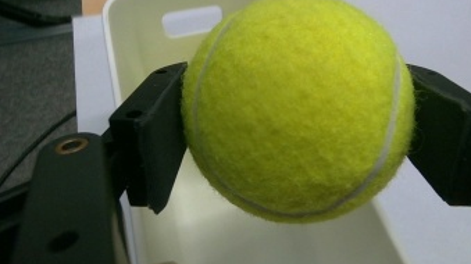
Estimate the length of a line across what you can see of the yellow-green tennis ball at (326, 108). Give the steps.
True size ≈ 6.8 cm
Edges: (182, 108), (414, 108)
Size in pixels = 414 − 182 = 232 px
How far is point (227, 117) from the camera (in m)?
0.08
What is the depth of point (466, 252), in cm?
20.8
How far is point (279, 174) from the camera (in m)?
0.08
